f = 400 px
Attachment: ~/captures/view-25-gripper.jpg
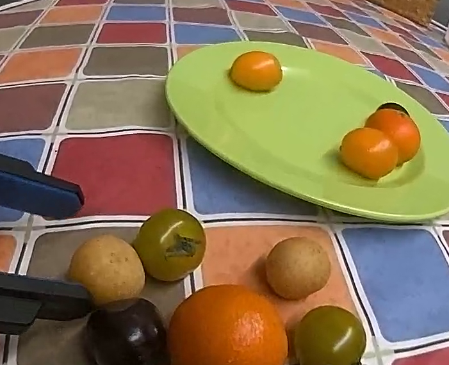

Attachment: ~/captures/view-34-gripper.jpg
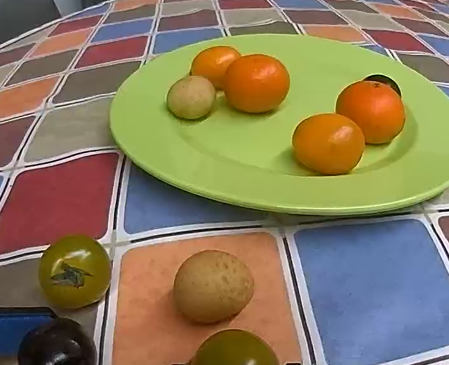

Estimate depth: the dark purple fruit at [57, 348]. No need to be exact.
4 in.
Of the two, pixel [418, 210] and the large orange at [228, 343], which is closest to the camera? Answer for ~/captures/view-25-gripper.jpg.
The large orange at [228, 343].
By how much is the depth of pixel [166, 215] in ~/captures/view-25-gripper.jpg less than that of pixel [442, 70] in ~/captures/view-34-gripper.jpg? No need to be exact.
7 in.
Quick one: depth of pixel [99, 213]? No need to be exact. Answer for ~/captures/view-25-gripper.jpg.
7 in.
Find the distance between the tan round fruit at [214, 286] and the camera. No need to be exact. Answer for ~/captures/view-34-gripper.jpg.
5 in.
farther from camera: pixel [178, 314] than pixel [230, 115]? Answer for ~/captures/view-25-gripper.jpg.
No.
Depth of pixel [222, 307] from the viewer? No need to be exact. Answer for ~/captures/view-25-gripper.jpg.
4 in.
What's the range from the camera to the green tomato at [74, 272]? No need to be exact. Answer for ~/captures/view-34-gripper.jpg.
5 in.
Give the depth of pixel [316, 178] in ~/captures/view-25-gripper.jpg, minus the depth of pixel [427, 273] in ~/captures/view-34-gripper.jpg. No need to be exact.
2 in.
